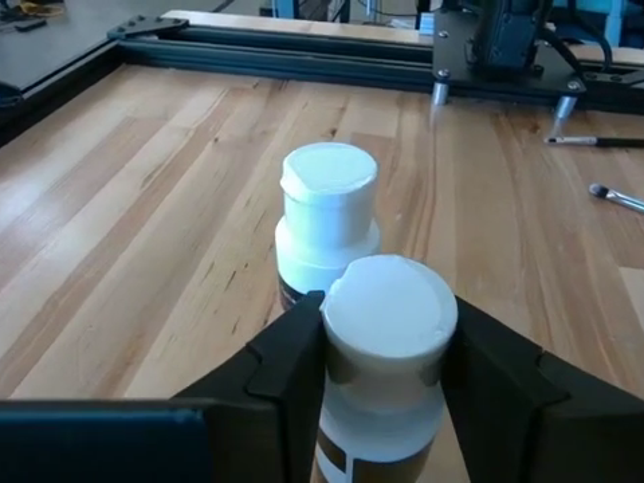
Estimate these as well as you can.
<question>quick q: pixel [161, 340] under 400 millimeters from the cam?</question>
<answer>yes</answer>
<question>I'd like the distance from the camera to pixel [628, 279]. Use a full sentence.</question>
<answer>The camera is separated from pixel [628, 279] by 223 millimeters.</answer>
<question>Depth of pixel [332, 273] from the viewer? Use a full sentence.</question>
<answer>The image puts pixel [332, 273] at a depth of 129 millimeters.</answer>
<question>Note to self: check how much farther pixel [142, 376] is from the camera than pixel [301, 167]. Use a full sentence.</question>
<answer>The difference in camera distance, pixel [142, 376] minus pixel [301, 167], is 61 millimeters.</answer>
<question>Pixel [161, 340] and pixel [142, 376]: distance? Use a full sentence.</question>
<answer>Pixel [161, 340] and pixel [142, 376] sit about 18 millimeters from each other.</answer>
